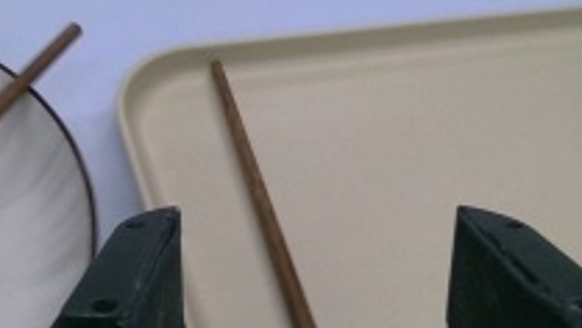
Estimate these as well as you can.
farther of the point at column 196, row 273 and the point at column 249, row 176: The point at column 249, row 176.
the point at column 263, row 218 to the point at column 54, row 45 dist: 4 inches.
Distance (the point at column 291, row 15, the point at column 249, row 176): 4 inches.
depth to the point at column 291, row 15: 11 inches.
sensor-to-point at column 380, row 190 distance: 9 inches.
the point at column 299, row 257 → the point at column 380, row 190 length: 2 inches.
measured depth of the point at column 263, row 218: 8 inches.
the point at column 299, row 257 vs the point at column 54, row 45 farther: The point at column 54, row 45.
